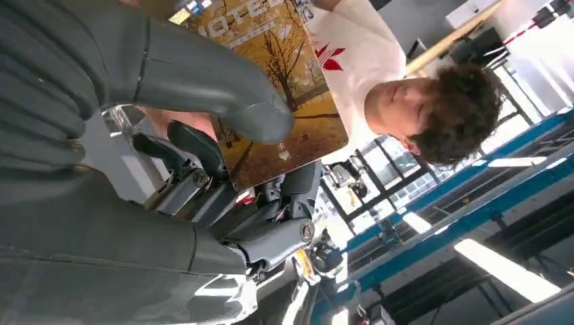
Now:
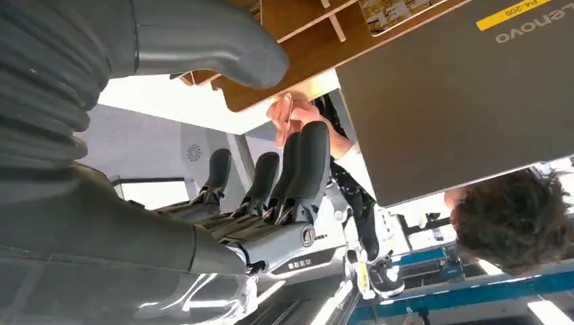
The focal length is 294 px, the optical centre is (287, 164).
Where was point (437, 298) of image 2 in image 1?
[385, 269]
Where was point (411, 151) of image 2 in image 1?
out of view
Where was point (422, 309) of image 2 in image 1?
[374, 283]
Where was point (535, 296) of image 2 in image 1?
[457, 238]
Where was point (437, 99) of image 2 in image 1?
out of view
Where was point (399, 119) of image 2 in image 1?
out of view
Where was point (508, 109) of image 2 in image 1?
out of view
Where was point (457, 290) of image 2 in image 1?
[399, 255]
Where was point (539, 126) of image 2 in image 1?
out of view
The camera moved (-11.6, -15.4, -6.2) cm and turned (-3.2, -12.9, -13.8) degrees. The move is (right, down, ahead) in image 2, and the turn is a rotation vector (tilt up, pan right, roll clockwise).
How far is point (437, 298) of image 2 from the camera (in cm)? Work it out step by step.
Match in image 1: (385, 269)
Lens distortion: small
Without the rotation = (385, 269) rotated by (3.2, 12.9, 13.8) degrees = (433, 290)
Disparity in y = 290 - 298 = -8 px, too small to triangulate
Depth ≈ 387.5 cm
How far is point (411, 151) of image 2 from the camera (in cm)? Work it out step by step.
Match in image 1: out of view, so can't triangulate
Depth ≈ 27.1 cm
